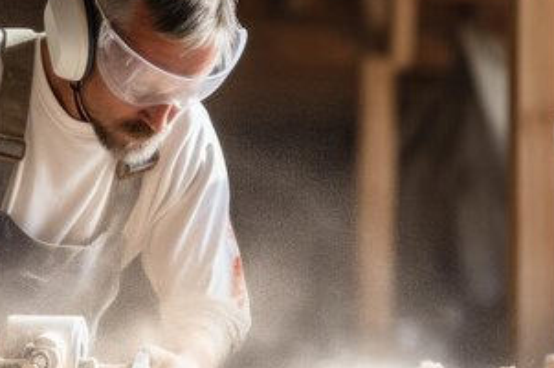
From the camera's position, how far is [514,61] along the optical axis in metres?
4.59

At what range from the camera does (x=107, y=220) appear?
10.5ft

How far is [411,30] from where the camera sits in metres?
6.90

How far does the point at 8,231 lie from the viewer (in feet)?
9.90

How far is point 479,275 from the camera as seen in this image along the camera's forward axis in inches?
325

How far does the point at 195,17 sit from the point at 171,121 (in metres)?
0.27

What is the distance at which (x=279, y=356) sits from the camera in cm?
391

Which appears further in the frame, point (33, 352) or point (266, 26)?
point (266, 26)

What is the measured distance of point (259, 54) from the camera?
796 cm

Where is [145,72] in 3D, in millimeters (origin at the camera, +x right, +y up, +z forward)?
(-278, 237, 2762)

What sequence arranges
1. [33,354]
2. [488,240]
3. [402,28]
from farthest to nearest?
[488,240] → [402,28] → [33,354]

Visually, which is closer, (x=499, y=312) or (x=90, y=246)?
(x=90, y=246)

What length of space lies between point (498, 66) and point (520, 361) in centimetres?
395

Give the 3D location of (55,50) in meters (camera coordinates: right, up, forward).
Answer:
(-0.48, 0.29, 2.81)

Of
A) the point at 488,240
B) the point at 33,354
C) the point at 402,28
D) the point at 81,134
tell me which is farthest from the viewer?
the point at 488,240

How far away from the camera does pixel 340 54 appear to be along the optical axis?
26.9 ft

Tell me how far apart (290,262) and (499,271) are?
430 cm

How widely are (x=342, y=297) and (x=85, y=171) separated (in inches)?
138

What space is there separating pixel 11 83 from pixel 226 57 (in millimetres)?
528

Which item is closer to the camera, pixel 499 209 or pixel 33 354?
pixel 33 354

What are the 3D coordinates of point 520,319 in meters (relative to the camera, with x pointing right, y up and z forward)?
(0.81, -0.45, 4.39)

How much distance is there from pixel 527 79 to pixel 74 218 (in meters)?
2.01

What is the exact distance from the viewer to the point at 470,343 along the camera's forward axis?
8.17 m
